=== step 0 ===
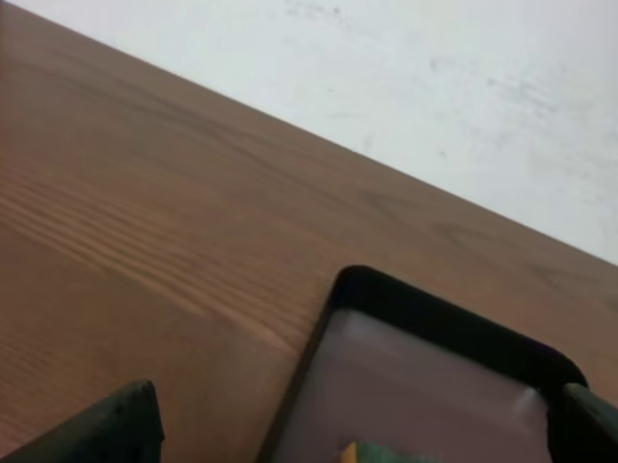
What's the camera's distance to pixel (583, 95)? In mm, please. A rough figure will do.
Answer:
Close to 506 millimetres.
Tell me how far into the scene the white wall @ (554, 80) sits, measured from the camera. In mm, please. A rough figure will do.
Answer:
Estimated at 504 millimetres.
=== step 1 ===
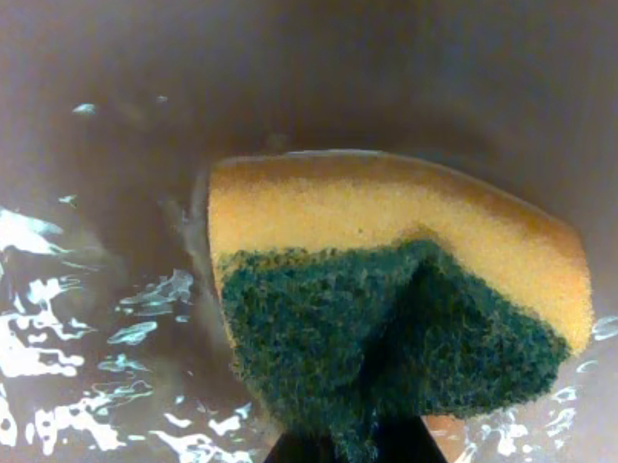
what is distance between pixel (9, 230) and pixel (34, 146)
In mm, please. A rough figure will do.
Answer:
Roughly 15 millimetres.
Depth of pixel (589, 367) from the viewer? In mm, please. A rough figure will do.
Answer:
I'd estimate 94 millimetres.
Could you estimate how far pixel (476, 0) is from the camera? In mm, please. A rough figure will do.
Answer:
72 millimetres.
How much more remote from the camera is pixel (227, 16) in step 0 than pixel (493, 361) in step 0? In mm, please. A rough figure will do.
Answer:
Around 186 millimetres, I think.
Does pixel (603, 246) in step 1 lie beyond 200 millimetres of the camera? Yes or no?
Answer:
No.
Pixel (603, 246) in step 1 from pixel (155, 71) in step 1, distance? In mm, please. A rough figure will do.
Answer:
About 81 millimetres.
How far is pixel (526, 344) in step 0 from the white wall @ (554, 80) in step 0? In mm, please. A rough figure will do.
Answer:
Best guess: 308 millimetres.
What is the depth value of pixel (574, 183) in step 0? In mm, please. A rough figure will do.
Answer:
I'd estimate 558 millimetres.
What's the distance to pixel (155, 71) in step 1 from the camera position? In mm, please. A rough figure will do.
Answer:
Roughly 75 millimetres from the viewpoint.
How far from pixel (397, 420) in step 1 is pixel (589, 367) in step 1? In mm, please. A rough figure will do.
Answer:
Close to 47 millimetres.
